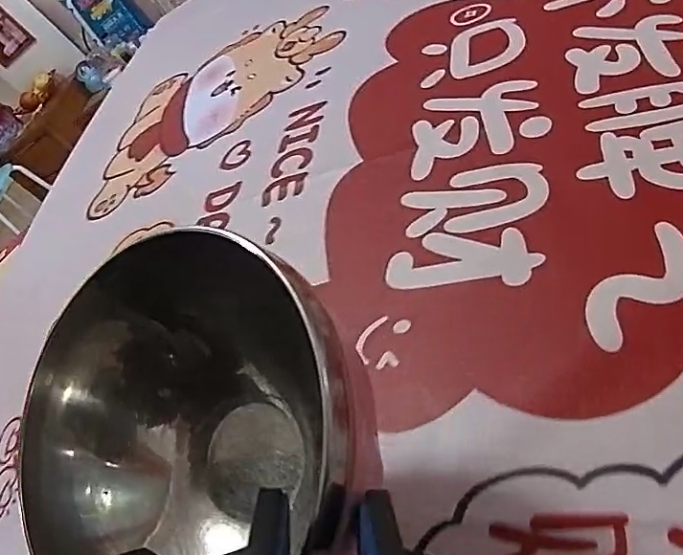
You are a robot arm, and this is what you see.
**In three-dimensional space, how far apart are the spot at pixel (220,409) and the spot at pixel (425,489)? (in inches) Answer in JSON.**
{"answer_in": 3.2}

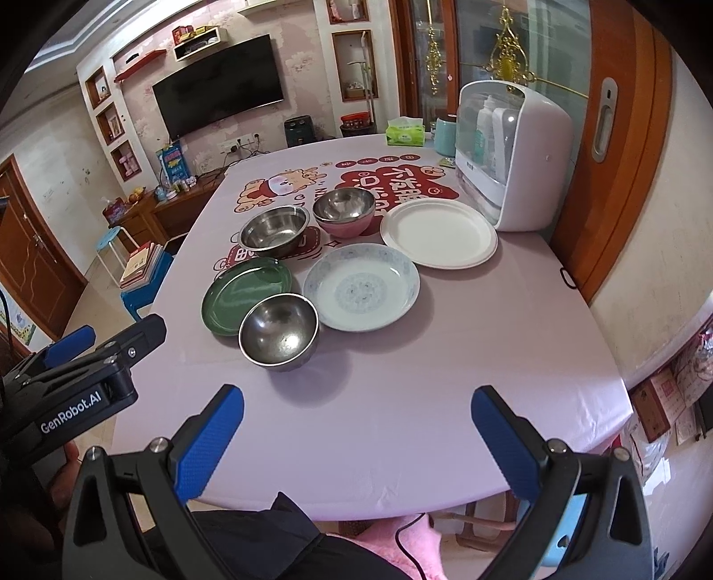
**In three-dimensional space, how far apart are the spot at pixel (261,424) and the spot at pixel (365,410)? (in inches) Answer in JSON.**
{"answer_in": 5.5}

